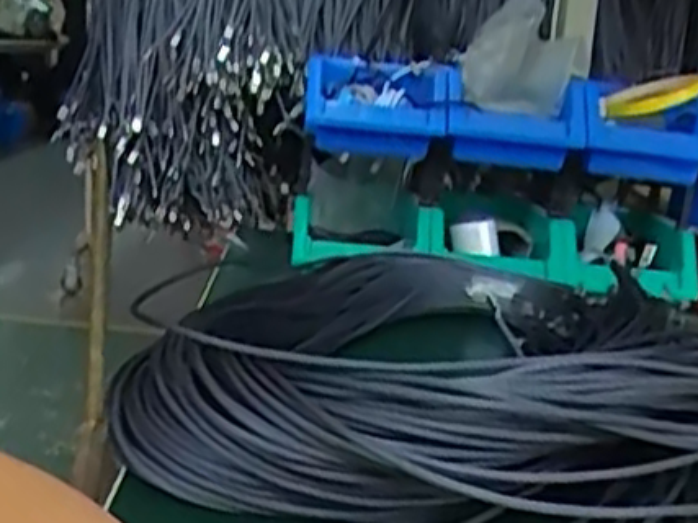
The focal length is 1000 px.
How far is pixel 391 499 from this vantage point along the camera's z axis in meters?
0.448

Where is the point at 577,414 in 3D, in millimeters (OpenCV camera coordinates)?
(100, 67, 435)

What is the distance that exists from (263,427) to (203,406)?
38 mm

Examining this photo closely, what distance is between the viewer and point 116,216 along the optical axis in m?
1.352

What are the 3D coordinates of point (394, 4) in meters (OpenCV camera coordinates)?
(0.059, -0.330, 1.274)

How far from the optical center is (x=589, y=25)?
4.401ft

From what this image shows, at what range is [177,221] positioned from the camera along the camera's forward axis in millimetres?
1336

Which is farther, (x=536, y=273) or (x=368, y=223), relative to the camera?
(x=368, y=223)

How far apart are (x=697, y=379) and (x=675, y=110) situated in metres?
0.510

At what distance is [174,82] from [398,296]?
51.2 centimetres

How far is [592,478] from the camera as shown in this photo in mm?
421

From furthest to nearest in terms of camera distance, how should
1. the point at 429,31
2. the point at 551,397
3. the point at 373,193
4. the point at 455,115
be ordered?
1. the point at 429,31
2. the point at 373,193
3. the point at 455,115
4. the point at 551,397

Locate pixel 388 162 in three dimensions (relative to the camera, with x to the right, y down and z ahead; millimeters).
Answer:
(49, -124, 1244)

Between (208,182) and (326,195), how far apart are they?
0.285 metres

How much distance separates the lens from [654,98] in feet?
3.063

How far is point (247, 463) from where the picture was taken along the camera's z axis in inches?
18.00

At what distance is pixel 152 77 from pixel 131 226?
0.212 metres

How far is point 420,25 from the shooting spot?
1.196 m

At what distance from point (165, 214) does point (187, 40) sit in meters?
0.238

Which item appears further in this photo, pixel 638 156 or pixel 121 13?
pixel 121 13

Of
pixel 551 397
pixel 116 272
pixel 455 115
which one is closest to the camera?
pixel 551 397

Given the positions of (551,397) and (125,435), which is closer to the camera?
(551,397)

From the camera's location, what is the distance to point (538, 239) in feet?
3.239
